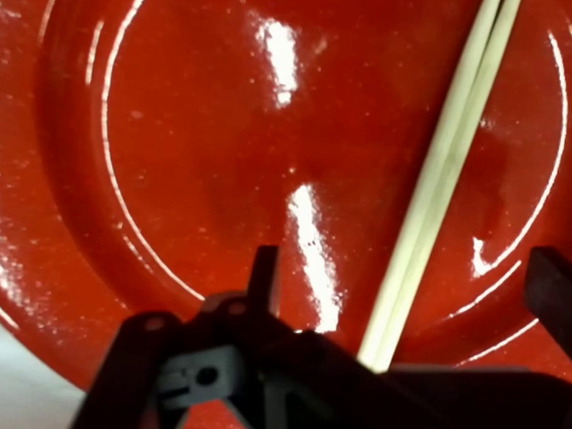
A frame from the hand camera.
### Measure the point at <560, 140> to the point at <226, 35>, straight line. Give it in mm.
About 112 mm.

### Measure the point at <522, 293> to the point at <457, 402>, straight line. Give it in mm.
About 94 mm.

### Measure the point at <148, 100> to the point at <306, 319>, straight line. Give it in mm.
About 100 mm.

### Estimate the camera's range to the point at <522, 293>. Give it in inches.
About 6.2 in.

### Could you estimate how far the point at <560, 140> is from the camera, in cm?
About 14.3 cm.

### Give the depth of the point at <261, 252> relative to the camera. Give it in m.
About 0.147 m.

